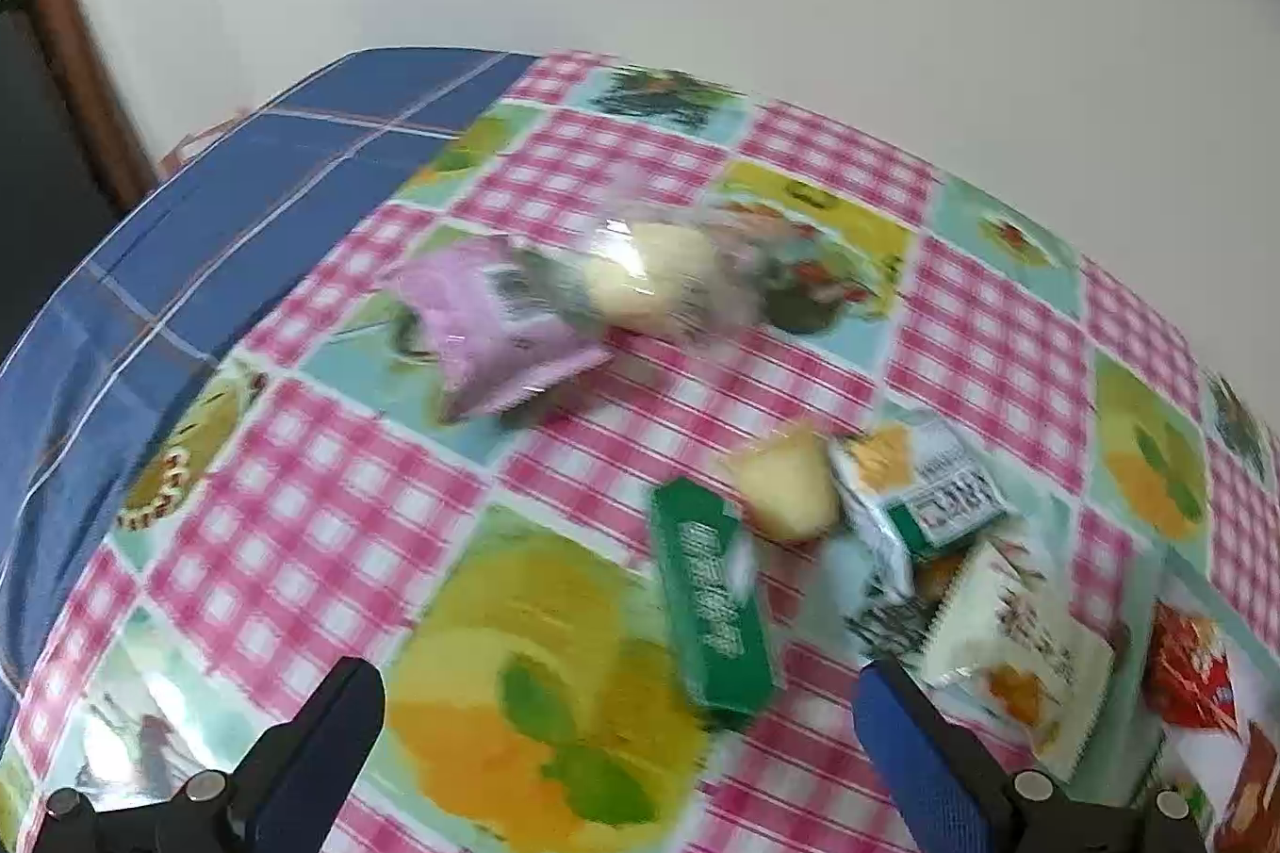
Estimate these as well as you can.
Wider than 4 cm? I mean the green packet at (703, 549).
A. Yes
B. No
B
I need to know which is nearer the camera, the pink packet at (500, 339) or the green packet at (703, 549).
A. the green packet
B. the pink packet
A
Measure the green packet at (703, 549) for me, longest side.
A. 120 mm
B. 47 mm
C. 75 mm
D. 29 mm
C
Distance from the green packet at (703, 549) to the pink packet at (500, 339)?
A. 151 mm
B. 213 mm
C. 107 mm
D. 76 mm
C
